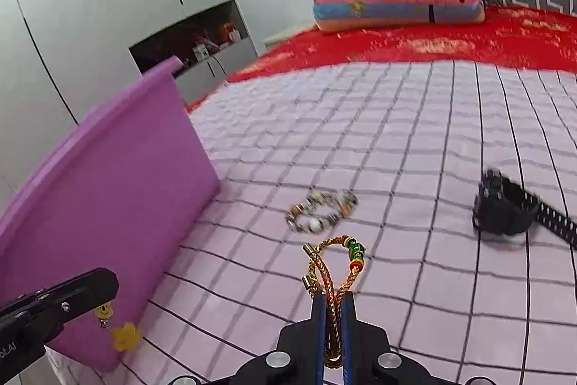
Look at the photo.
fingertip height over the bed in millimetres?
I'd estimate 92 mm.

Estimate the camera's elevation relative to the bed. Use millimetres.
The camera is at 210 mm.

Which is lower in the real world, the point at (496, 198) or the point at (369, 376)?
The point at (496, 198) is lower.

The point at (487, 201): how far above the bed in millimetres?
Its height is 36 mm.

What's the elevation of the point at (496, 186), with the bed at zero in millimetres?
It's 43 mm up.

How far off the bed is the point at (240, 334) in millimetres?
It's 0 mm up.

